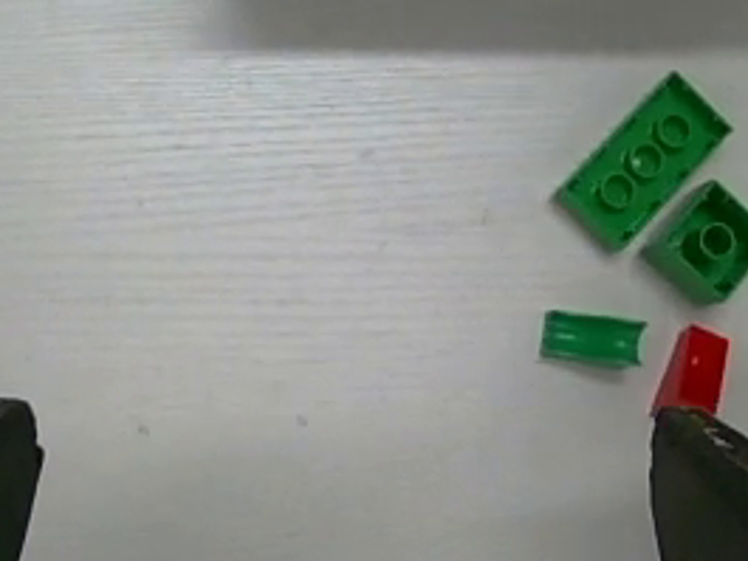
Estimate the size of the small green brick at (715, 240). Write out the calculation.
Physical size ≈ 3.8 cm
Opposite edges: (675, 285), (745, 208)
Size in the image = √((745 - 675)² + (285 - 208)²) = 104 px
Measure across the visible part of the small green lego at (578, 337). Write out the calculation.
Physical size ≈ 3.5 cm
Opposite edges: (542, 332), (639, 346)
Size in the image = √((639 - 542)² + (346 - 332)²) = 98 px
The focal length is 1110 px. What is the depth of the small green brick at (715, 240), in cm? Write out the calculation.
Depth = focal length · physical size / size in the image = 1110 · 3.8 / 104 = 40.6 cm
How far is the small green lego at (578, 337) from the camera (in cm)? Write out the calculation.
Depth = focal length · physical size / size in the image = 1110 · 3.5 / 98 = 39.6 cm
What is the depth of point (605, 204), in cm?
40.0
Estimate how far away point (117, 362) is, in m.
0.38
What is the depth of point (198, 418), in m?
0.38
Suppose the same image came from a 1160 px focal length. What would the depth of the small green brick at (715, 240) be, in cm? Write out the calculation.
Depth = focal length · physical size / size in the image = 1160 · 3.8 / 104 = 42.4 cm
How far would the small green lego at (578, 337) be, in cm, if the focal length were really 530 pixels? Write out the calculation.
Depth = focal length · physical size / size in the image = 530 · 3.5 / 98 = 18.9 cm
